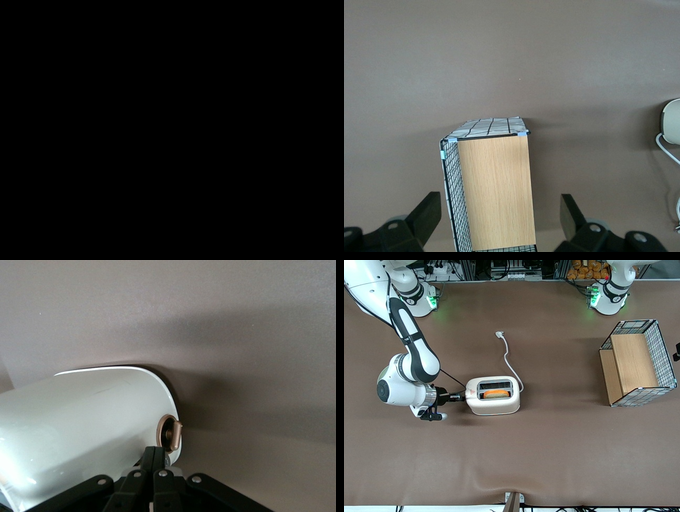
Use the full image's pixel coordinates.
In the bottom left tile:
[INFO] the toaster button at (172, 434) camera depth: 20.1 centimetres.
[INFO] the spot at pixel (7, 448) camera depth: 11.6 centimetres.
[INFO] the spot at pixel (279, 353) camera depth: 17.3 centimetres.
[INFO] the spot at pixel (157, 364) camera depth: 23.4 centimetres.
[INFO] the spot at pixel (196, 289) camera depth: 18.7 centimetres.
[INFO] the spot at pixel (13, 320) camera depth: 34.3 centimetres.
